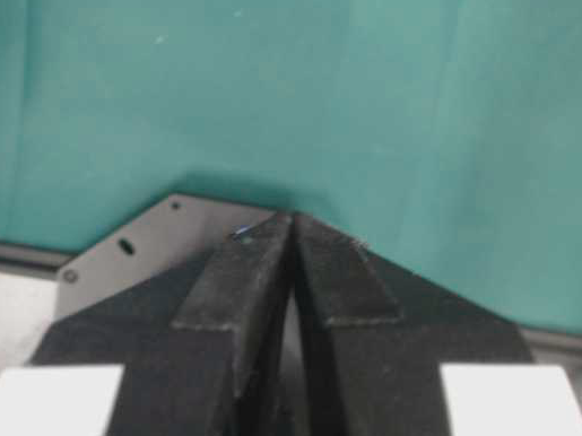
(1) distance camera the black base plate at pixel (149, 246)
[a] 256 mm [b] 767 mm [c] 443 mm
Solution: [c] 443 mm
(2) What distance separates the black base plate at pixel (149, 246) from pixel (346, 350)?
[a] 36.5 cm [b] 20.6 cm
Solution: [a] 36.5 cm
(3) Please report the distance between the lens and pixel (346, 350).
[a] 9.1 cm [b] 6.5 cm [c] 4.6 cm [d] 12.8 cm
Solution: [a] 9.1 cm
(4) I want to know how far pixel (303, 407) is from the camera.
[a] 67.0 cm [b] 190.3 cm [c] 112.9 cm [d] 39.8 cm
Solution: [d] 39.8 cm
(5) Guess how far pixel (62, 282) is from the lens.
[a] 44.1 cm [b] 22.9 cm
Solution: [a] 44.1 cm
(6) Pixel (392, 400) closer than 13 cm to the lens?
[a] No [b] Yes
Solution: [b] Yes
